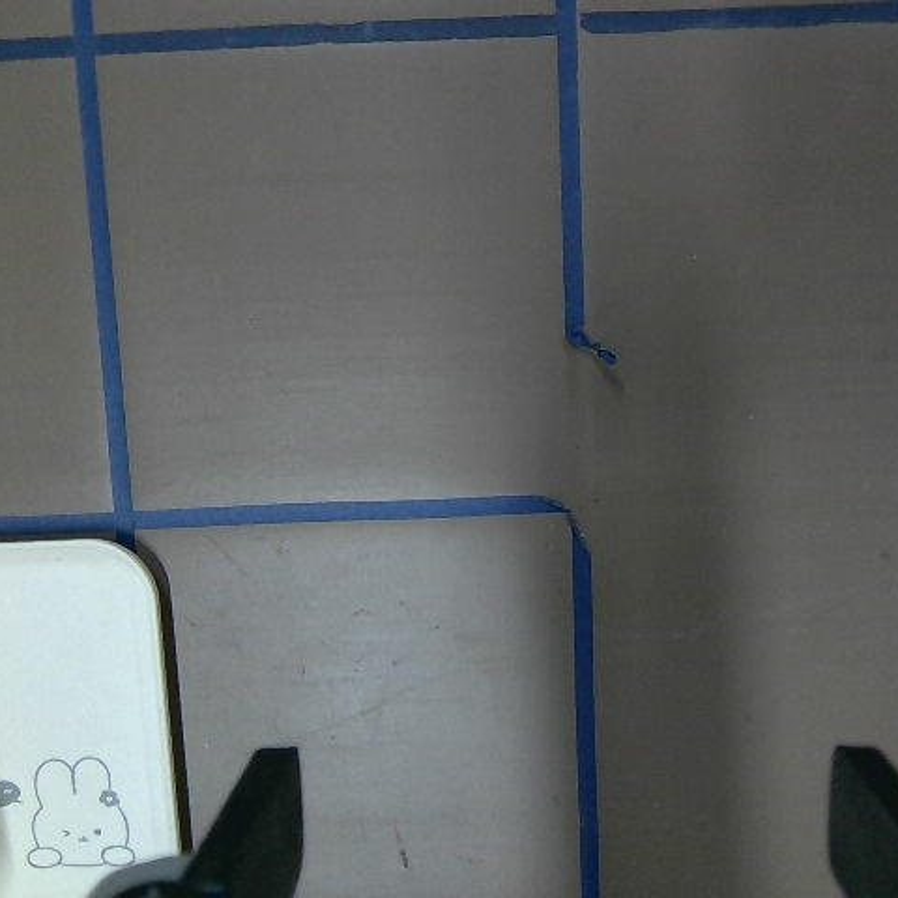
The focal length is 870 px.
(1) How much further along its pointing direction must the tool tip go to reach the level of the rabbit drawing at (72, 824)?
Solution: 29.2 cm
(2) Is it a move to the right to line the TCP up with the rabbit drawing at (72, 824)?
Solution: No
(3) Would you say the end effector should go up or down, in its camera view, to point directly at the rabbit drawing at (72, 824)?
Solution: Down
